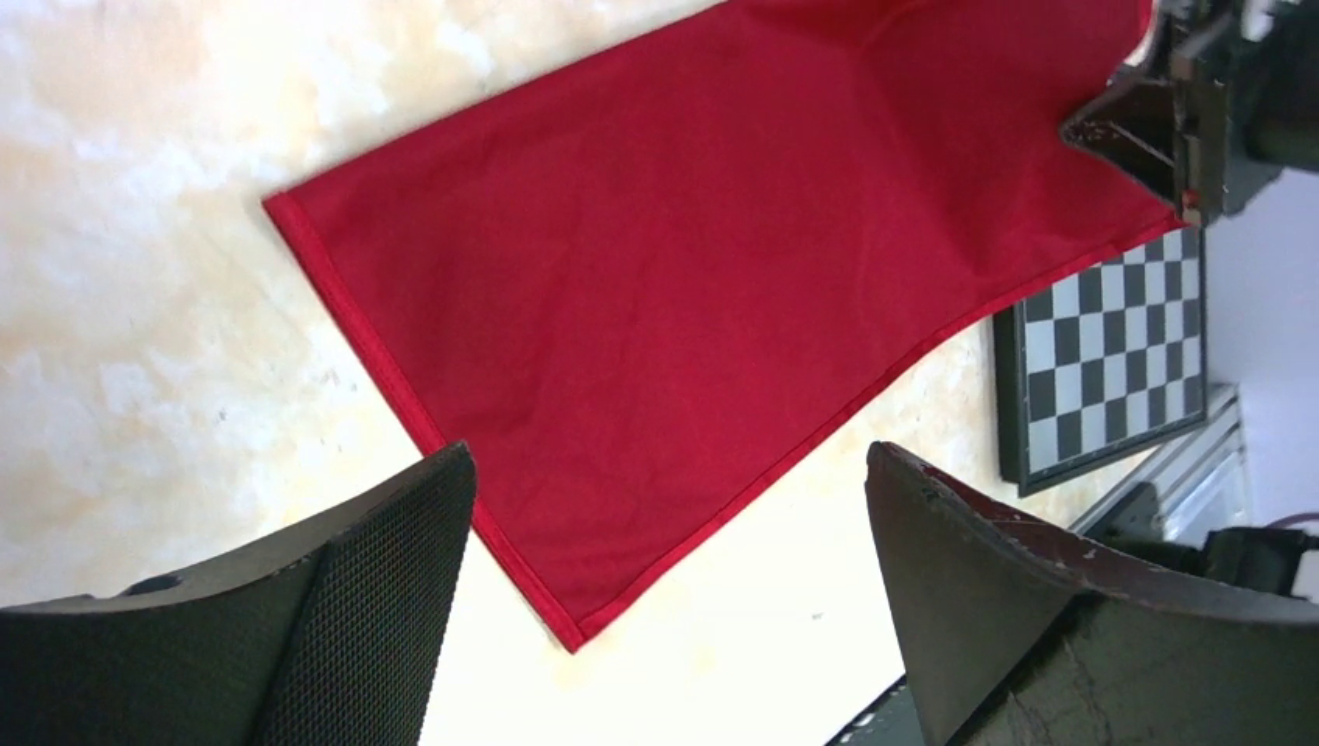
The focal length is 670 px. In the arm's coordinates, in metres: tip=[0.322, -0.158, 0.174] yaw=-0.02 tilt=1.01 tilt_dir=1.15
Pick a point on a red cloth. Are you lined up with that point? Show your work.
Red cloth: at (638, 268)
Spot straight below the gripper: (472, 425)
Error right in the picture ≈ 0.079 m
Error up in the picture ≈ 0.074 m
Picture right, in the arm's axes = (cos(yaw), sin(yaw)) = (cos(-0.02), sin(-0.02)) = (1.000, -0.020)
Picture up, in the arm's axes = (-sin(yaw), cos(yaw)) = (0.020, 1.000)
Move = error right × picture right + error up × picture up = 0.079 × (1.000, -0.020) + 0.074 × (0.020, 1.000) = (0.080, 0.072) m
New position = tip + move = (0.322, -0.158) + (0.080, 0.072) = (0.402, -0.086) m
Distance to move = √(0.080² + 0.072²) = 0.108 m
Lined up (within 0.02 m)? 0.108 ≥ 0.02, so no
